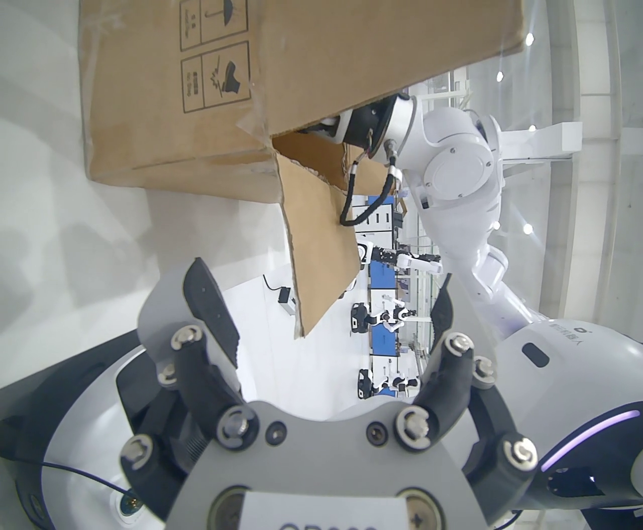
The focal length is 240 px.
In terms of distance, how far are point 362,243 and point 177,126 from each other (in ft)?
8.001

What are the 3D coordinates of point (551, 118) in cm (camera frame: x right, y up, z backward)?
(389.3, 255.7, -382.9)

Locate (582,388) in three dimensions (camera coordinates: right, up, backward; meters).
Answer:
(0.351, -0.171, -0.297)

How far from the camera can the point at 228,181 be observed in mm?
216

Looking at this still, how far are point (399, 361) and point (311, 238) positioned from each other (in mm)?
6822

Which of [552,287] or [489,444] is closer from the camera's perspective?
[489,444]

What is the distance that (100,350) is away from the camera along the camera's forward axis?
1.661 feet

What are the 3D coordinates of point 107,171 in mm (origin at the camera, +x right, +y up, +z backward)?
(-165, 70, -170)

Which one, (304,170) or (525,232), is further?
(525,232)

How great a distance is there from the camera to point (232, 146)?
142 millimetres

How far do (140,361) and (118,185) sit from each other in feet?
1.721

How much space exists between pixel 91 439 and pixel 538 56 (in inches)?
259.83

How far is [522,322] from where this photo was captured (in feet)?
1.583

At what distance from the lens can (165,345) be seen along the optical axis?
0.267ft

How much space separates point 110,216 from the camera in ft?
0.642

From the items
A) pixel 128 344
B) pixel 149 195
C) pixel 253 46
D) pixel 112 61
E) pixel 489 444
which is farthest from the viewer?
pixel 128 344

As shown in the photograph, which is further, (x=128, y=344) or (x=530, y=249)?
(x=530, y=249)

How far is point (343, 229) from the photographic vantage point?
0.922 feet

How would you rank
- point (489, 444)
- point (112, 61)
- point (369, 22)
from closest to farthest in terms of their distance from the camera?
1. point (489, 444)
2. point (369, 22)
3. point (112, 61)

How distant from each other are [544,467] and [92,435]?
0.733m

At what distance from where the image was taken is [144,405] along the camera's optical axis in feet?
1.854

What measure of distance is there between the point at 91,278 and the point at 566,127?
5529 mm

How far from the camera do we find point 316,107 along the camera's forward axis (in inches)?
4.53
